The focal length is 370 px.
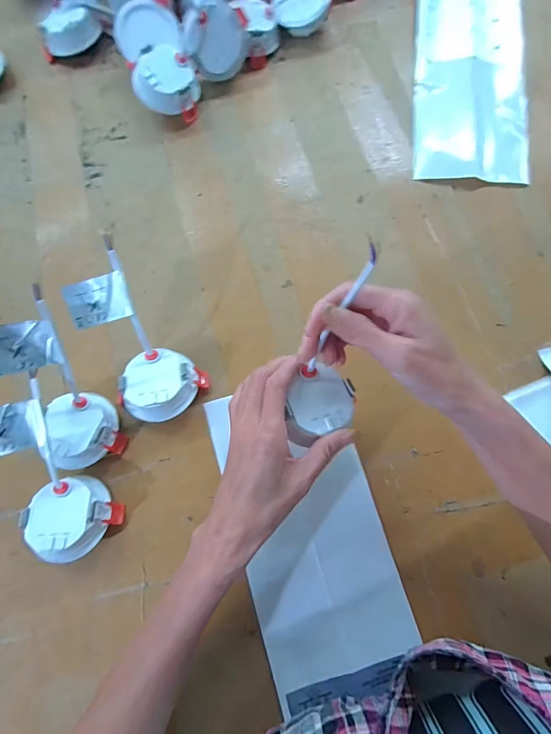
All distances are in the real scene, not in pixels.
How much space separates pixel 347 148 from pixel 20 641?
1.959 ft

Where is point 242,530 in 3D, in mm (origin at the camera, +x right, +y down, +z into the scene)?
(-24, 115, 264)

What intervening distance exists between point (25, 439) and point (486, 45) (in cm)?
67.8

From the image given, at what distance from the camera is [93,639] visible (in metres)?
0.33

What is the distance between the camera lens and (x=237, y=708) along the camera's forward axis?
0.31 m

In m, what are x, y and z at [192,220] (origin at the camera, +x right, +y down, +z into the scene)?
(-0.093, -0.165, 0.421)

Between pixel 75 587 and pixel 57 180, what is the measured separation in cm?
43.4

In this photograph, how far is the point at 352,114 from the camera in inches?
17.73

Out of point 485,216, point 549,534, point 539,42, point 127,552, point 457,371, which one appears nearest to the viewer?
point 457,371

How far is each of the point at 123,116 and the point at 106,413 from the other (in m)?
0.36

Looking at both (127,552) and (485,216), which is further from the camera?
(485,216)

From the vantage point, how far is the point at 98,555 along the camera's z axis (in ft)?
1.13

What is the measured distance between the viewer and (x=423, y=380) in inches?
9.95

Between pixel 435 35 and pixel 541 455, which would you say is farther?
pixel 435 35

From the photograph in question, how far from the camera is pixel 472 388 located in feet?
0.82

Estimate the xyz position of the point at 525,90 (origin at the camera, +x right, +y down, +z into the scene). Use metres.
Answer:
(0.302, -0.335, 0.453)

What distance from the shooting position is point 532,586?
12.69 inches

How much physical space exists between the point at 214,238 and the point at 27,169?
247mm

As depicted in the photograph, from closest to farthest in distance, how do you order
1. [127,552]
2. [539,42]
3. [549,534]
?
[549,534], [127,552], [539,42]

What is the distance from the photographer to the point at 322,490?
34.9 centimetres

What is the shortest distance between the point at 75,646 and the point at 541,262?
586mm

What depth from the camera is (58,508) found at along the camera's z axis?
0.33 m

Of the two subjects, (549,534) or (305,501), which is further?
(305,501)
